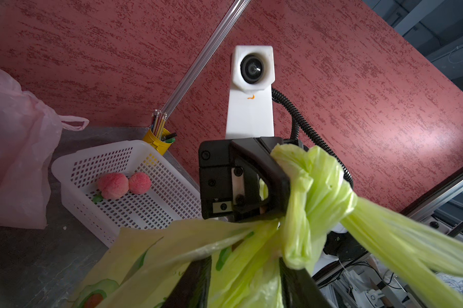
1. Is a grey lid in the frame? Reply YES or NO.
NO
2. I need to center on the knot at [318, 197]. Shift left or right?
right
